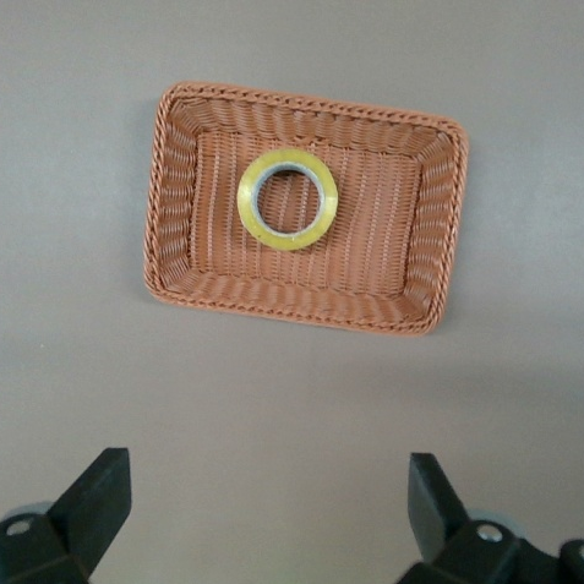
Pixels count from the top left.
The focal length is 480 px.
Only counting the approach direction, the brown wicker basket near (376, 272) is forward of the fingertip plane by 43 cm.
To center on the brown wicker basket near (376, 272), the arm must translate right.
